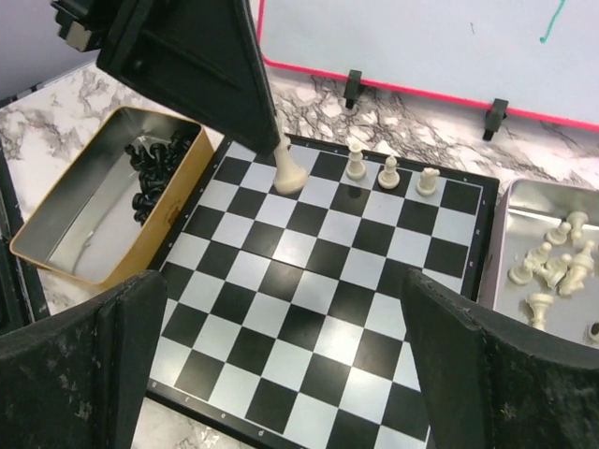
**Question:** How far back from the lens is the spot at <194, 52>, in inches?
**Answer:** 6.8 in

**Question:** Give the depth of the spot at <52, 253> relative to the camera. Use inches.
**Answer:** 16.1 in

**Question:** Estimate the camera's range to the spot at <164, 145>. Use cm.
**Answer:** 45.0 cm

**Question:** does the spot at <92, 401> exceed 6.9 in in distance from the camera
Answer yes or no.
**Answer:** no

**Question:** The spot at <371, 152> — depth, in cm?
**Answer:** 40.9 cm

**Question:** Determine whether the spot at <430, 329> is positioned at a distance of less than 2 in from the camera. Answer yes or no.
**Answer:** no

